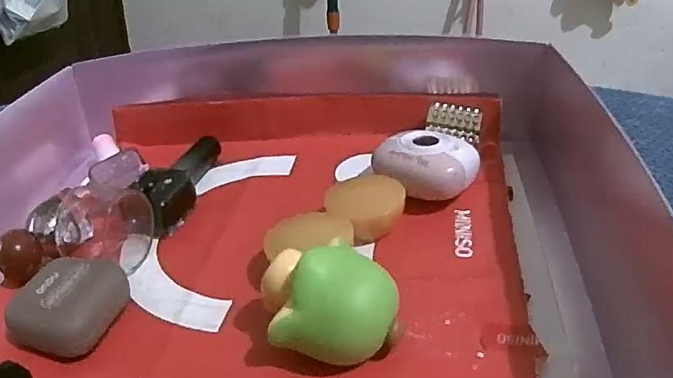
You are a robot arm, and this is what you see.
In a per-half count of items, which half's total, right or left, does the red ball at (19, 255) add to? left
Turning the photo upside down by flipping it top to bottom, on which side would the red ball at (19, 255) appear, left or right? left
